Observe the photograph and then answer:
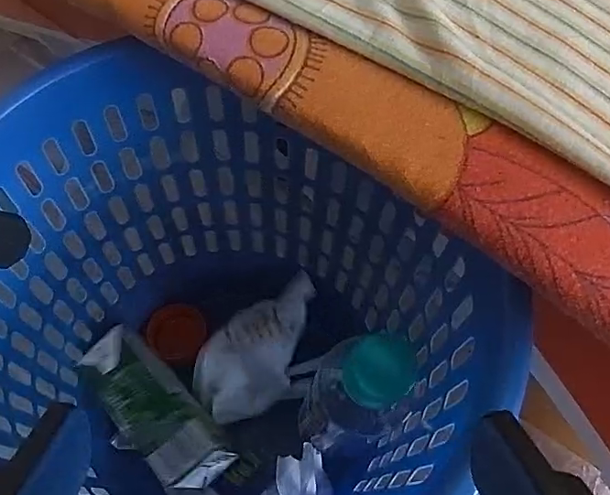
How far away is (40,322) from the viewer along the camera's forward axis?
0.996 ft

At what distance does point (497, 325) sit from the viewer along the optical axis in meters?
0.191

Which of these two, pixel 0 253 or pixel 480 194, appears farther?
pixel 0 253

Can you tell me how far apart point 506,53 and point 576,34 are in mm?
29

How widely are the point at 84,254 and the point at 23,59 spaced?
1.318 feet

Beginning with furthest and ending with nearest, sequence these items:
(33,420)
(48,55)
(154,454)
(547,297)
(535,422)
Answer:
(48,55) → (535,422) → (154,454) → (33,420) → (547,297)

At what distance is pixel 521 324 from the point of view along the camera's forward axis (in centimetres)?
18.4

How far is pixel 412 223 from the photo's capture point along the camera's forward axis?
0.269m

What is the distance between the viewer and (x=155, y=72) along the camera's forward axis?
25.9cm

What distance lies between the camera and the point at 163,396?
35.3 cm

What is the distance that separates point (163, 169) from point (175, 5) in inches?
6.24

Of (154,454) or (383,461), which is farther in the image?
(154,454)

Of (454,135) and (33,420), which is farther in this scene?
(33,420)

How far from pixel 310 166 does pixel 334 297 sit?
0.120 meters

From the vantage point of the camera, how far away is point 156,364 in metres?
0.363

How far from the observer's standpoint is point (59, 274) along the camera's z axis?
314 mm

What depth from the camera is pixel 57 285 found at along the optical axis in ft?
1.032

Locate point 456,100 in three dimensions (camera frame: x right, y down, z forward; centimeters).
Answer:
(4.3, -4.2, 15.3)

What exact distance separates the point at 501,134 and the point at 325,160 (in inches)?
6.03

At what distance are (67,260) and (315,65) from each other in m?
0.221

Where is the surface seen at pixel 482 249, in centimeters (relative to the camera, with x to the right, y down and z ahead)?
(4.8, 0.0, 14.7)

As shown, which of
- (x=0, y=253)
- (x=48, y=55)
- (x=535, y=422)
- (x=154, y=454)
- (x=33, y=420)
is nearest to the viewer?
(x=0, y=253)

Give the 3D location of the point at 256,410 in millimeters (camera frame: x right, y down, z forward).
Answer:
(-33, 115, 384)
